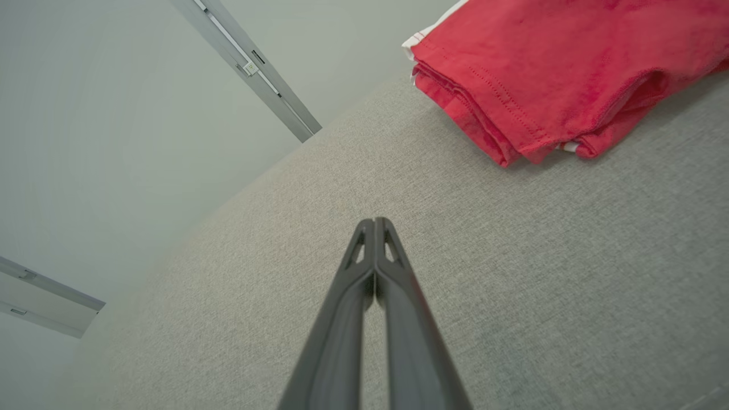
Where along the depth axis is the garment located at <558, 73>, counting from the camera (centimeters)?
17.3 cm
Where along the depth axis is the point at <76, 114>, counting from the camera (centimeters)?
58.3 cm
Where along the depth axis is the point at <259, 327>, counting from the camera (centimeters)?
23.7 cm
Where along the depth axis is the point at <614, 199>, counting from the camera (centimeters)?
15.6 cm
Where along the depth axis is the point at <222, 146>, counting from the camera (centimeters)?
71.5 cm
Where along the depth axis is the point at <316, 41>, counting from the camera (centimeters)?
63.6 cm
